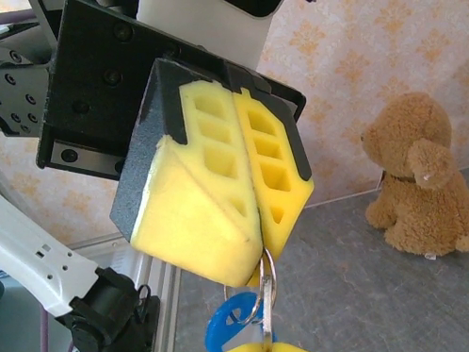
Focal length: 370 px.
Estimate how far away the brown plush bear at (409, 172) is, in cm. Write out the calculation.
Actual size ≈ 22.6 cm
Edges: (386, 105), (437, 255)
Size in the image = sqrt((437 - 386)^2 + (255 - 105)^2) = 158 px
Depth = focal length * actual size / size in the image = 370 * 22.6 / 158 = 52.9 cm
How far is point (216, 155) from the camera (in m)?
0.101
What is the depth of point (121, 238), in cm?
77.1
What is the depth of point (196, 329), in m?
0.548
